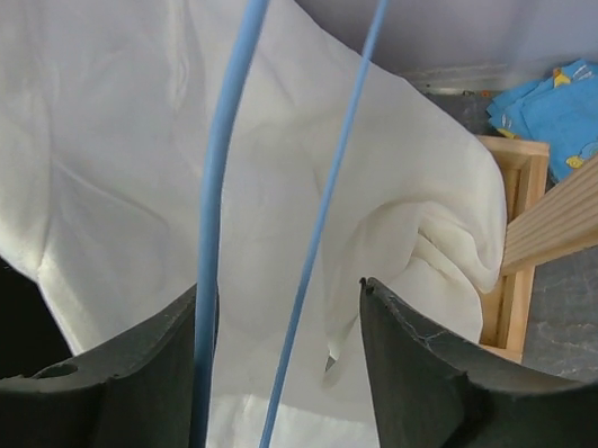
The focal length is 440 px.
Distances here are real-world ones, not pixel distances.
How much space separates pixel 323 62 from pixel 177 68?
0.575 ft

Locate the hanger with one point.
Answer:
(215,160)

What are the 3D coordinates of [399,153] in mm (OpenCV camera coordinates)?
(102, -71, 452)

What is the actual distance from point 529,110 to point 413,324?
512 mm

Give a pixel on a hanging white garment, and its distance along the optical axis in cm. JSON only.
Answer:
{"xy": [103, 162], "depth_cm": 18.1}

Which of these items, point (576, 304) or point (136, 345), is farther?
point (576, 304)

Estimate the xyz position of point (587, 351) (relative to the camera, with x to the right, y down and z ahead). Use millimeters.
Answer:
(301, 134, 453)

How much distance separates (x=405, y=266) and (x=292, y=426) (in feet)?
0.853

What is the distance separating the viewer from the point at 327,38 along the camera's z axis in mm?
415

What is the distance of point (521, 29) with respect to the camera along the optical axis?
0.477m

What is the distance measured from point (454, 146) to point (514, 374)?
1.369 feet

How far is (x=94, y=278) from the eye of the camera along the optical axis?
0.507 feet

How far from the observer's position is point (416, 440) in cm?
8.5

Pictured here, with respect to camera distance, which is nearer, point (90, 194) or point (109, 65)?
point (90, 194)

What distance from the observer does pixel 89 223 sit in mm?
161

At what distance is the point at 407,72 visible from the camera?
0.563m

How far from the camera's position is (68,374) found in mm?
71

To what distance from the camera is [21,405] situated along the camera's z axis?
0.042 metres

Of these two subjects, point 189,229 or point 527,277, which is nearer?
point 189,229
